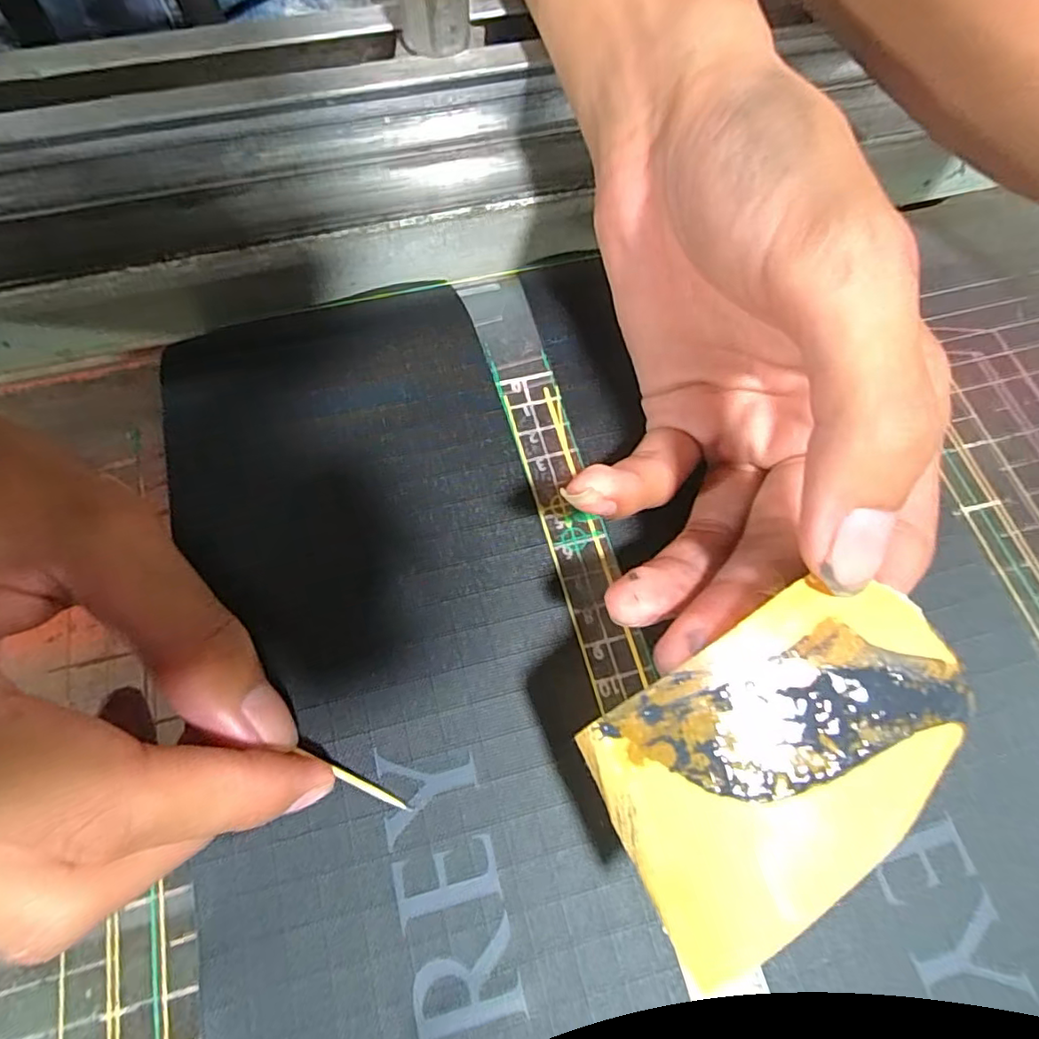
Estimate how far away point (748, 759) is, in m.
0.106
